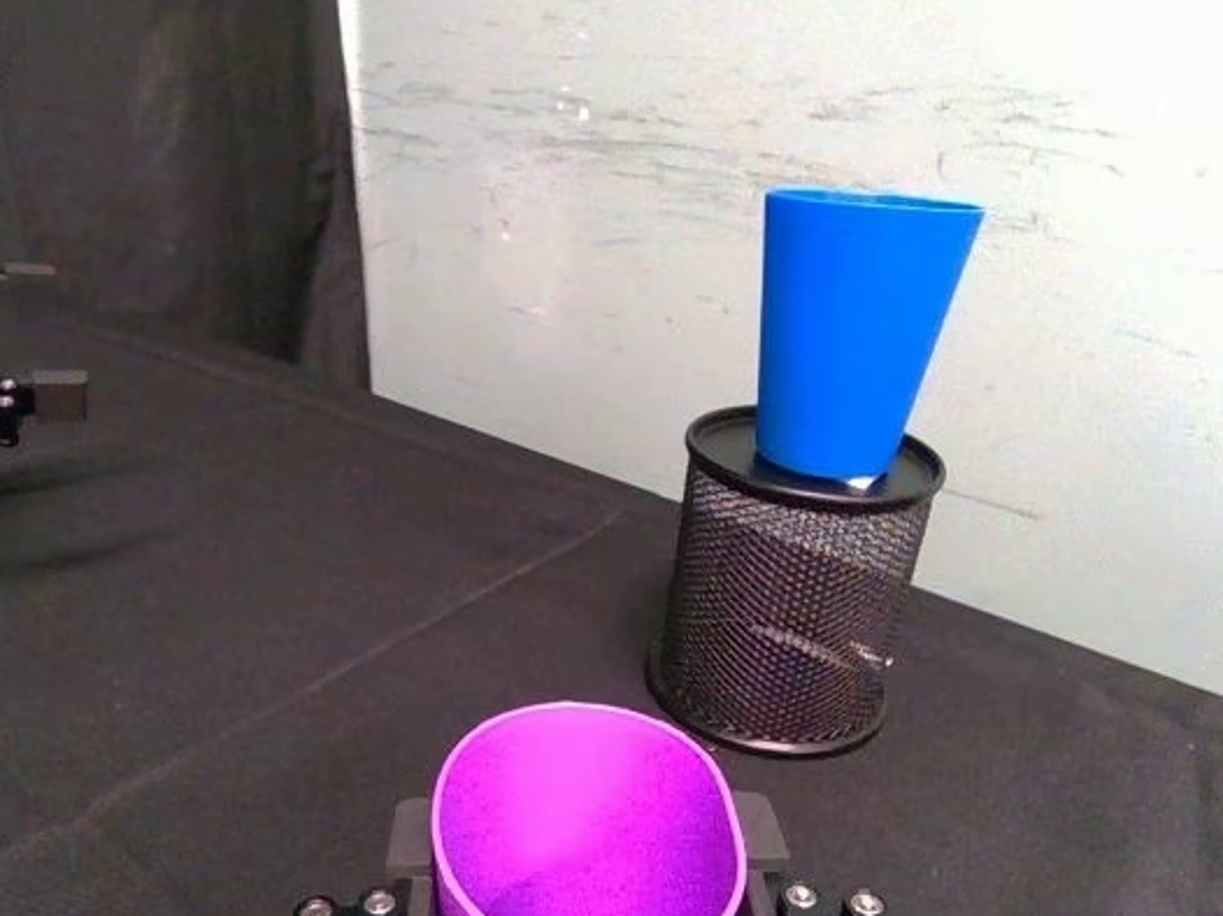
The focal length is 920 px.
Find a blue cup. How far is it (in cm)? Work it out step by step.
Position in the image: (854, 333)
Endpoints: (761, 330), (935, 344)
Size in the image = sqrt((935 - 761)**2 + (344 - 330)**2) = 175 px
True size ~ 5.0 cm
Distance from the camera = focal length * true size / size in the image = 920 * 5.0 / 175 = 26.3 cm
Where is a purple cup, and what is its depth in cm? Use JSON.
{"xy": [587, 870], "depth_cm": 17.6}
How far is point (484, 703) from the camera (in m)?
0.33
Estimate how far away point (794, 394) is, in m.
0.28
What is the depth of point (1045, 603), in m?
0.65
